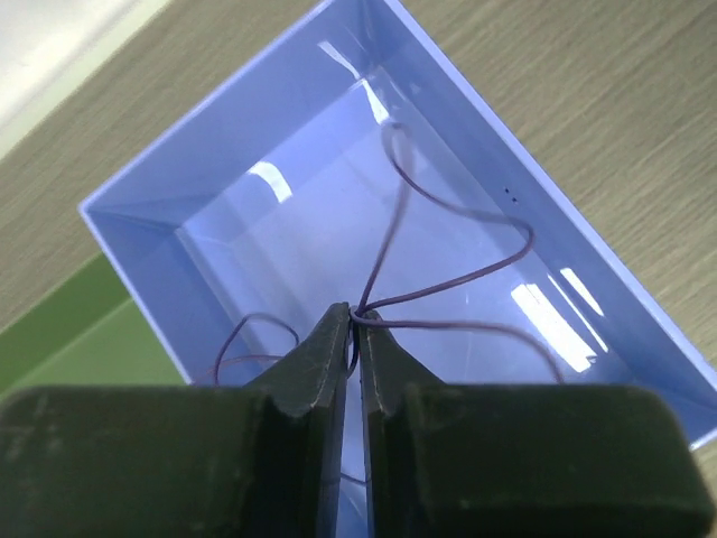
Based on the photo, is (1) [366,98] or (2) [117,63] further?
(2) [117,63]

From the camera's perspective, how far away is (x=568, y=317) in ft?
0.728

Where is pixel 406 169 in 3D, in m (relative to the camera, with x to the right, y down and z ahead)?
(0.025, -0.055, 0.243)

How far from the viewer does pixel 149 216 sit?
236mm

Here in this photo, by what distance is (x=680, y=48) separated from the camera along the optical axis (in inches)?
8.86

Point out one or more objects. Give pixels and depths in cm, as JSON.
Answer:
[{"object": "blue box", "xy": [147, 240], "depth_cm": 22.8}]

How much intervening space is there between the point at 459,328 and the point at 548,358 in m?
0.046

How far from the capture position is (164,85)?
281 millimetres

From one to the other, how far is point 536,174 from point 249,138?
0.147 metres

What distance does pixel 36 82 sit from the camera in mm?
313

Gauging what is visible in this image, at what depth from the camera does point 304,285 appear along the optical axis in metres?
0.249

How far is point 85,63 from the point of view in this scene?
0.310 m

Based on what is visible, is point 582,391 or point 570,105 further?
point 570,105

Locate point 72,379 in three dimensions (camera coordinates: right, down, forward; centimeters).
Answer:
(-18.3, 7.0, 27.6)

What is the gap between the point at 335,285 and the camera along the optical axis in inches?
9.69

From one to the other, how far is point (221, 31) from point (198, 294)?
16.8 centimetres

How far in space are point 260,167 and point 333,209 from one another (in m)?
0.051

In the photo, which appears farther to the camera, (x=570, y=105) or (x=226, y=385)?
(x=570, y=105)
